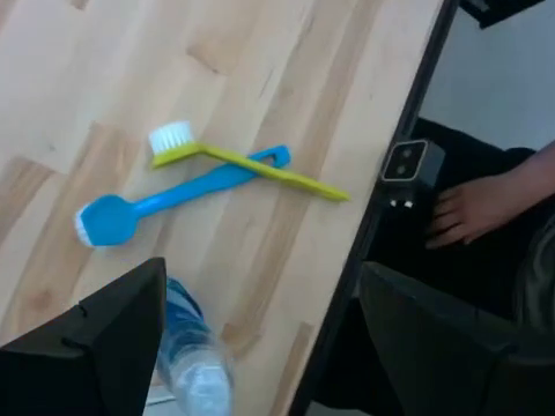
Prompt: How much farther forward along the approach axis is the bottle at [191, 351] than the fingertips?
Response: 65 millimetres

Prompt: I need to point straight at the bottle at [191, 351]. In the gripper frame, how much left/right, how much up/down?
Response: 33 millimetres to the left, then 84 millimetres down

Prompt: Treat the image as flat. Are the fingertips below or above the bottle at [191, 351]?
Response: above

